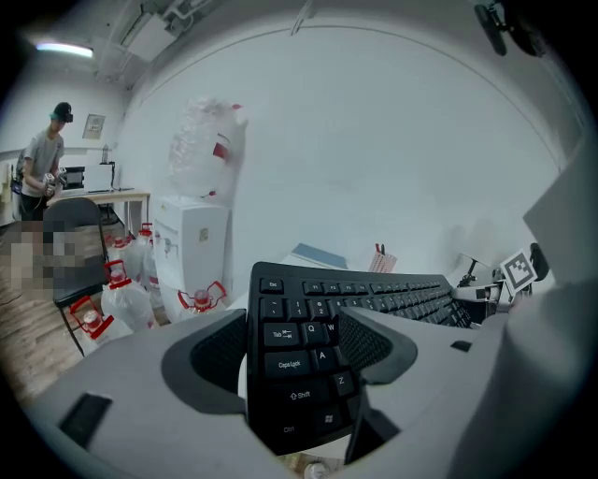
How far is it from the surface at (304, 298) over to the surface at (291, 123)?

Just about 75.4 centimeters.

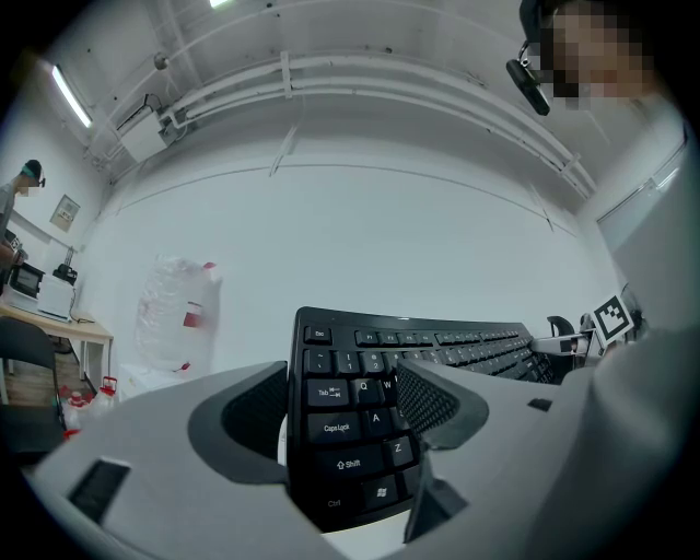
How far is it from the surface at (255, 186) over to the surface at (463, 164)?

Just about 176.7 centimeters.

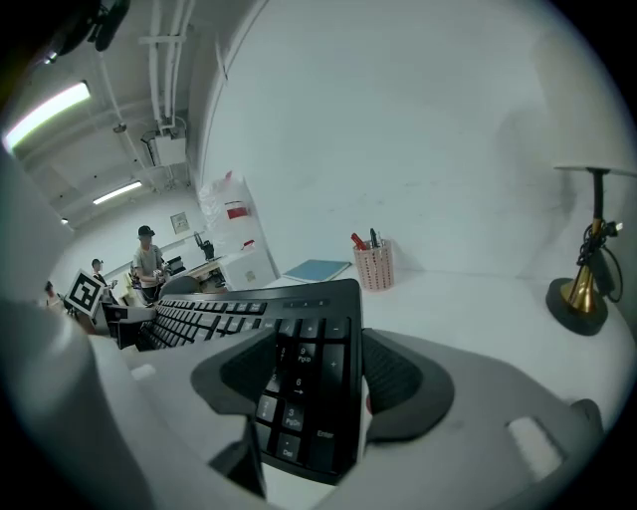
How far is it from the surface at (310, 210) over to the surface at (321, 375)?

Just about 53.1 centimeters.

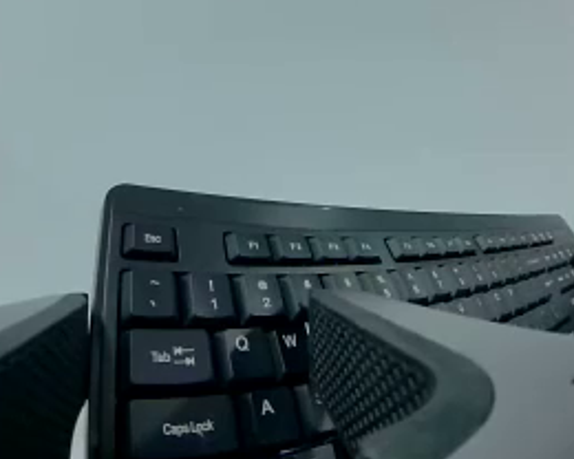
How far is it from the surface at (332, 3) over to the surface at (168, 20)?

Just about 44.2 centimeters.

